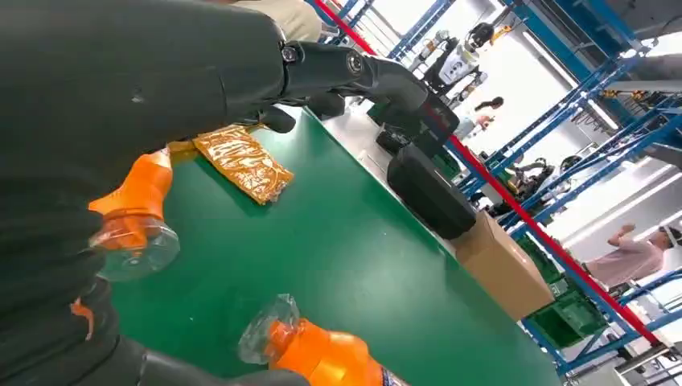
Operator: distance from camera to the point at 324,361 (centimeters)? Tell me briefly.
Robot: The depth of the point at 324,361 is 28.0 centimeters.
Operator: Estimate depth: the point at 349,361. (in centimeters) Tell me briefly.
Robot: Along the camera's viewing axis, the point at 349,361 is 28.6 centimeters out.
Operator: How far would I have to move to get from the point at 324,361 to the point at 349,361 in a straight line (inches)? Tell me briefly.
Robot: The point at 349,361 lies at a distance from the point at 324,361 of about 0.8 inches.
